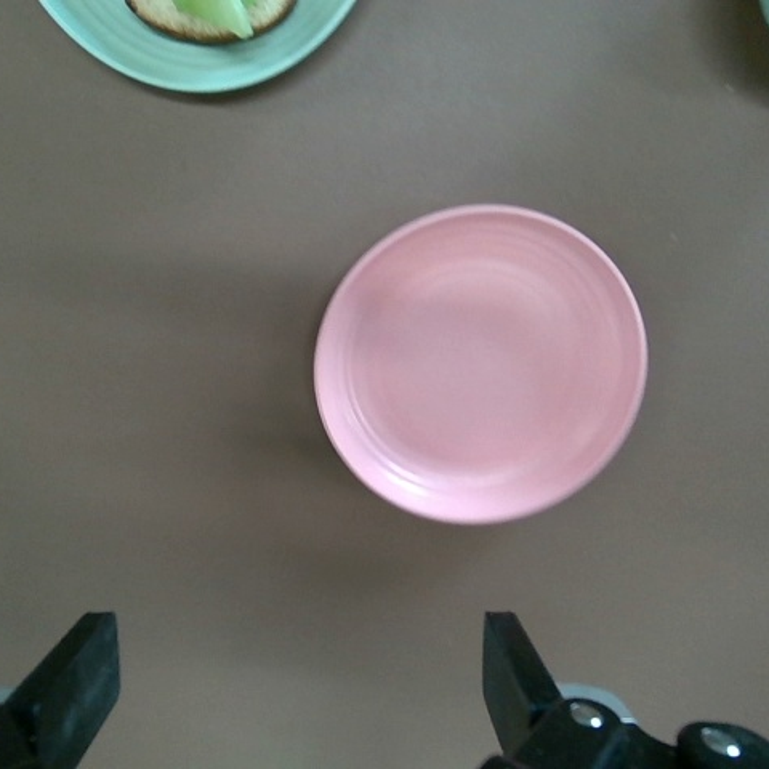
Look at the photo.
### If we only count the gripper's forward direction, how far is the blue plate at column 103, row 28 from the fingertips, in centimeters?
19.4

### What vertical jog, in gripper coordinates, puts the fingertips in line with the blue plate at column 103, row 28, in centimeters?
up by 24.5

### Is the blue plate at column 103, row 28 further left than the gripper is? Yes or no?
yes

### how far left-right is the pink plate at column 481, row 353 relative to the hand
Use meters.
right by 0.098

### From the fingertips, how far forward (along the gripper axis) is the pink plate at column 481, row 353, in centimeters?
23.5

